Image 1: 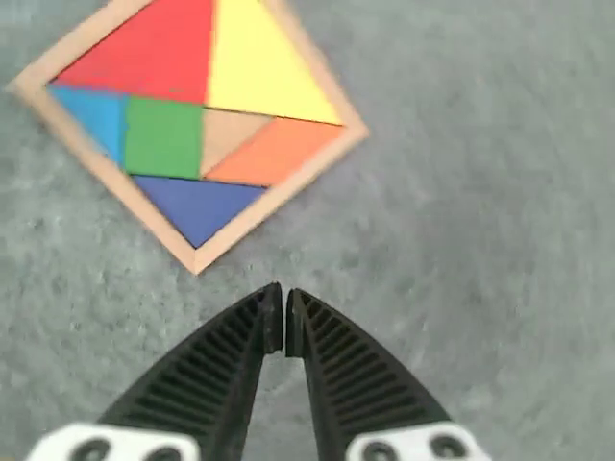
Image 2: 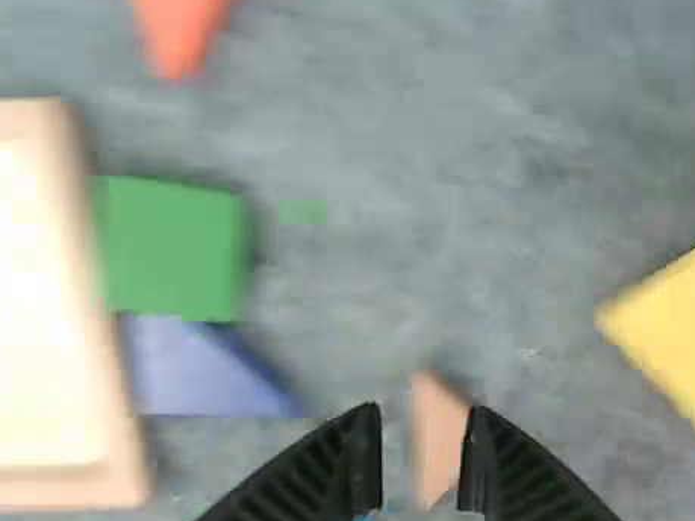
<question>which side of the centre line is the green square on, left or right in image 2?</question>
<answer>left</answer>
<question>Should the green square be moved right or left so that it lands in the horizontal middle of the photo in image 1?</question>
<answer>right</answer>
